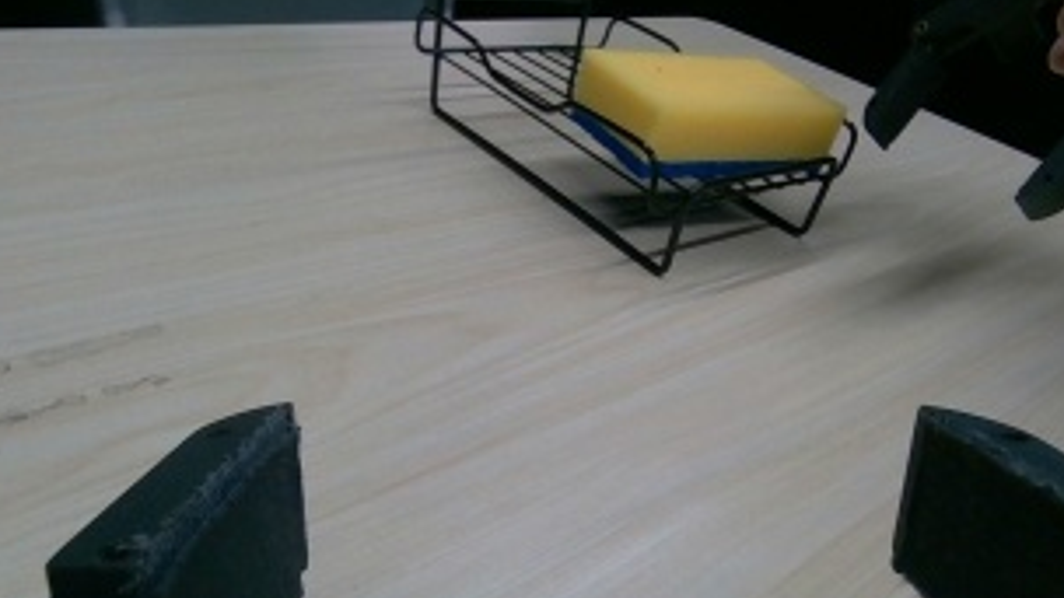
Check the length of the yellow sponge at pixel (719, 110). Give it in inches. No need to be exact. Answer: roughly 5 in
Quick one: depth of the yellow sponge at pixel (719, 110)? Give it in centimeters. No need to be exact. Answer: roughly 33 cm
